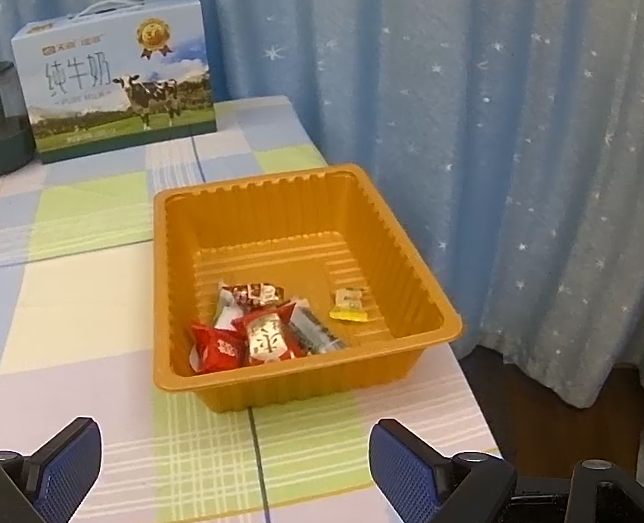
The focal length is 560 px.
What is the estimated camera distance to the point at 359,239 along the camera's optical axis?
1.851ft

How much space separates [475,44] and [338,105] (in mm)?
281

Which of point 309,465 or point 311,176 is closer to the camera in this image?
point 309,465

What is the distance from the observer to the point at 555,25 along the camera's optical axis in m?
0.939

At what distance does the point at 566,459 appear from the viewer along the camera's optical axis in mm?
1245

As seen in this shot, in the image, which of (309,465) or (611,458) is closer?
(309,465)

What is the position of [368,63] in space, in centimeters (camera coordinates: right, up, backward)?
(9.0, 35.5, -98.3)

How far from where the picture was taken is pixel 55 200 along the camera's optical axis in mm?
688

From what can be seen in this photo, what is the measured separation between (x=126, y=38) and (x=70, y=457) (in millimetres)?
755

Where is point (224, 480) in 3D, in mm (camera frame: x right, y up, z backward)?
(-65, -151, -368)

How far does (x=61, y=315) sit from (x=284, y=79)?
2.140ft

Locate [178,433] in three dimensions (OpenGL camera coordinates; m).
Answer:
(-0.105, -0.128, -0.400)

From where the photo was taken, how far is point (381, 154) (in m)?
1.089

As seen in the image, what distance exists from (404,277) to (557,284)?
0.925 metres

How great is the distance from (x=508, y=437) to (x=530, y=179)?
0.613 metres

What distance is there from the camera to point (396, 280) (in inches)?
19.02

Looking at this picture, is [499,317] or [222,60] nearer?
[222,60]

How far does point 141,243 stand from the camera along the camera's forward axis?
0.602m

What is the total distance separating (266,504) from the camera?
35.3 centimetres

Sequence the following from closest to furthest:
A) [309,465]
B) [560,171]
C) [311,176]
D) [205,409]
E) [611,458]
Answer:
[309,465] → [205,409] → [311,176] → [560,171] → [611,458]

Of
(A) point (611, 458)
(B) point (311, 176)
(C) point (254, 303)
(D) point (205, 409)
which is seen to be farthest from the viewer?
(A) point (611, 458)

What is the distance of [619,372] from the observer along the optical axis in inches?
56.83

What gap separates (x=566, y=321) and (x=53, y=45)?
120.1cm
